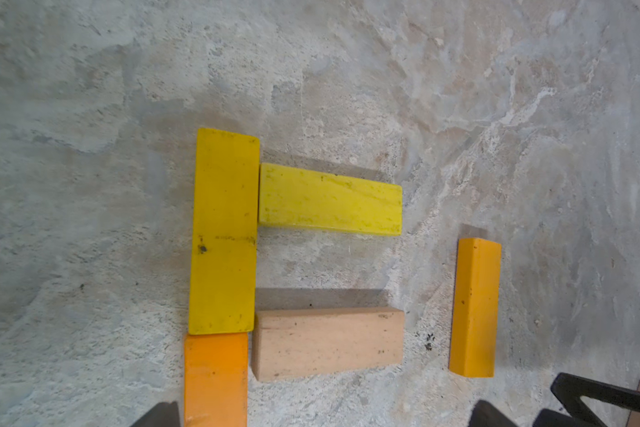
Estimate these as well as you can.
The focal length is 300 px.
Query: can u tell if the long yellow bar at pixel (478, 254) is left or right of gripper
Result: Right.
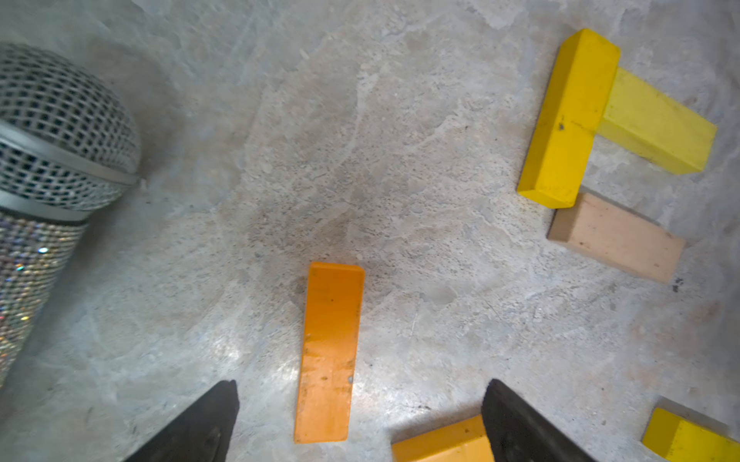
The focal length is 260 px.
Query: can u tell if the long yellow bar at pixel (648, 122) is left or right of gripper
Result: Right.
